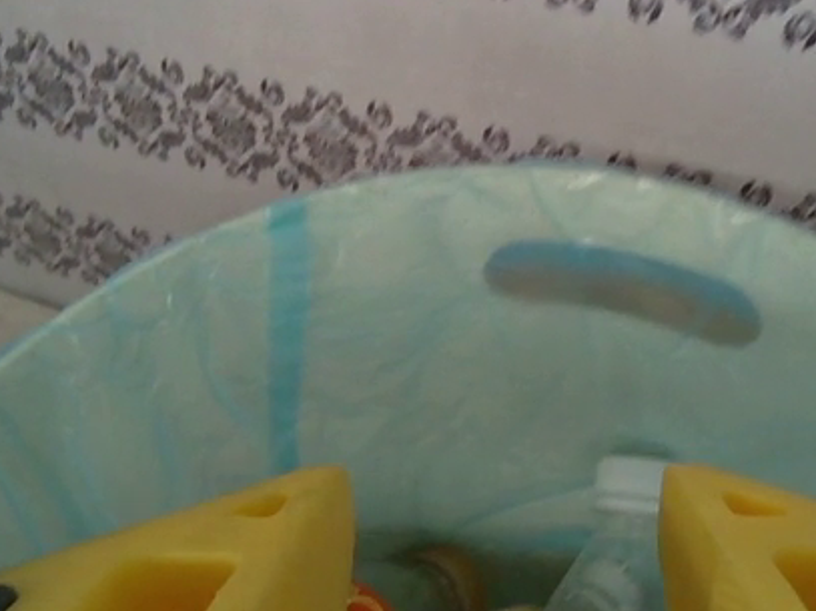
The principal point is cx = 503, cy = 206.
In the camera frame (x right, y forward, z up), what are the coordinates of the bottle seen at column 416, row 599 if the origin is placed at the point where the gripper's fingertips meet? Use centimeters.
(-3.5, 21.2, -11.8)
